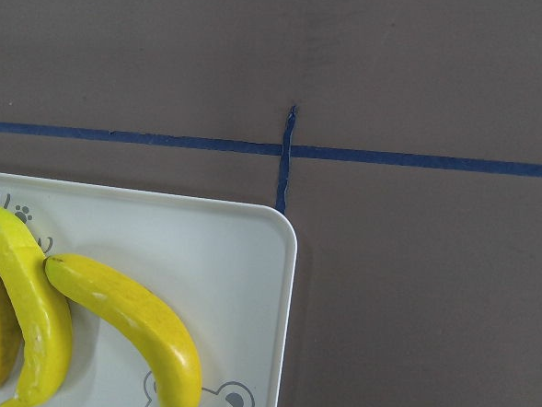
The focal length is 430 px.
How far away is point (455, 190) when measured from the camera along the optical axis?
349mm

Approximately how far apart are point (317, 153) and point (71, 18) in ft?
0.887

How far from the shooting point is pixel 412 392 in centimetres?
35.0

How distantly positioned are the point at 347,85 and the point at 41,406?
0.414 meters

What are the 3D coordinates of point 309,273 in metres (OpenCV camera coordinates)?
(0.033, 0.060, 0.366)

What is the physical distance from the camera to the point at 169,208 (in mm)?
386

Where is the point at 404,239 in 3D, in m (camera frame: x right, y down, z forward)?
(0.110, 0.030, 0.354)

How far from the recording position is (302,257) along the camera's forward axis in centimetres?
36.7

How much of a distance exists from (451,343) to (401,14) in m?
0.273

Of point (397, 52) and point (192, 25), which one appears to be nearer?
point (397, 52)

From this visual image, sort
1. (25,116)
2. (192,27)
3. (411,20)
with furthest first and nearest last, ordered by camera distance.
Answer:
(25,116), (192,27), (411,20)

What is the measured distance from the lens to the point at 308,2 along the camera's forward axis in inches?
14.65

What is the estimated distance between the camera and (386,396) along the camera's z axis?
353mm

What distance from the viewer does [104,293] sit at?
14.09 inches

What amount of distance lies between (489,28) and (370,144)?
0.130 metres

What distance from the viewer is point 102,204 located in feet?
1.305

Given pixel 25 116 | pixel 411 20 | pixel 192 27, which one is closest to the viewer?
pixel 411 20

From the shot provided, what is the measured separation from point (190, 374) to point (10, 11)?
38.9 centimetres

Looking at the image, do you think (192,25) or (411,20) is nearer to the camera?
(411,20)

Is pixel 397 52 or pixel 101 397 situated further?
pixel 101 397

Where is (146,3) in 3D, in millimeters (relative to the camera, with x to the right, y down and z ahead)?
(-115, -185, 396)

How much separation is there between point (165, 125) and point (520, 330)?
1.127 ft

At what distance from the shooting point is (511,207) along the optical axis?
34.2 cm
